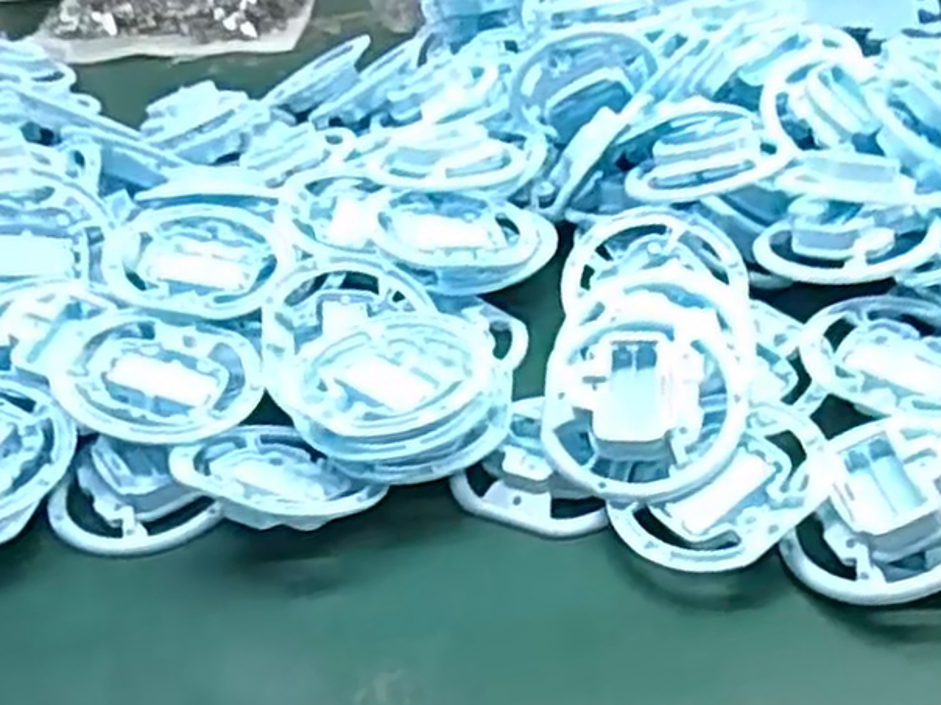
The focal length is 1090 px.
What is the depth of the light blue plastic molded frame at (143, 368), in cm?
58.0
